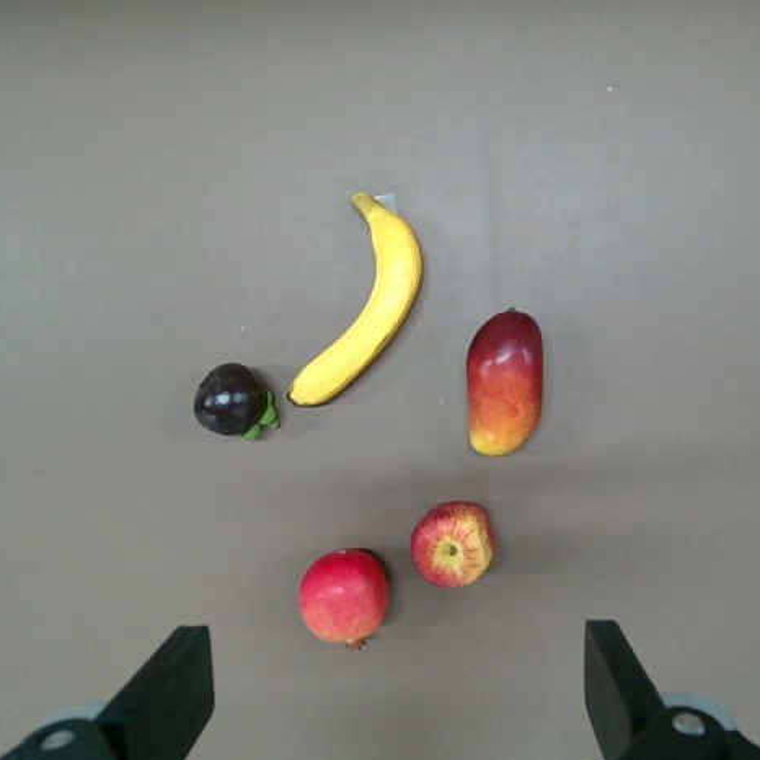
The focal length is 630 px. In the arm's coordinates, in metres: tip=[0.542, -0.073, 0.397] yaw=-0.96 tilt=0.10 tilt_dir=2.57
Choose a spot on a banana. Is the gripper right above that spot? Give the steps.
Banana: pixel (344, 359)
Going straight down, the gripper lands at: (470, 417)
Gap right in the picture: about -0.105 m
Gap up in the picture: about 0.050 m
Picture right, in the arm's axes = (cos(yaw), sin(yaw)) = (cos(-0.96), sin(-0.96)) = (0.574, -0.819)
Picture up, in the arm's axes = (-sin(yaw), cos(yaw)) = (0.819, 0.574)
Move = gap right * picture right + gap up * picture up = -0.105 * (0.574, -0.819) + 0.050 * (0.819, 0.574) = (-0.019, 0.115) m
Target = tip + move = (0.542, -0.073) + (-0.019, 0.115) = (0.523, 0.042) m
Distance to move = sqrt((-0.019)^2 + 0.115^2) = 0.117 m
Lined up (within 0.02 m)? 0.117 >= 0.02, so no
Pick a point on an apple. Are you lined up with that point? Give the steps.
Apple: pixel (454, 539)
Going straight down, the gripper lands at: (470, 417)
Gap right in the picture: about -0.013 m
Gap up in the picture: about -0.096 m
Picture right, in the arm's axes = (cos(yaw), sin(yaw)) = (cos(-0.96), sin(-0.96)) = (0.574, -0.819)
Picture up, in the arm's axes = (-sin(yaw), cos(yaw)) = (0.819, 0.574)
Move = gap right * picture right + gap up * picture up = -0.013 * (0.574, -0.819) + (-0.096) * (0.819, 0.574) = (-0.086, -0.044) m
Target = tip + move = (0.542, -0.073) + (-0.086, -0.044) = (0.456, -0.117) m
Distance to move = sqrt((-0.086)^2 + (-0.044)^2) = 0.097 m
Lined up (within 0.02 m)? 0.097 >= 0.02, so no
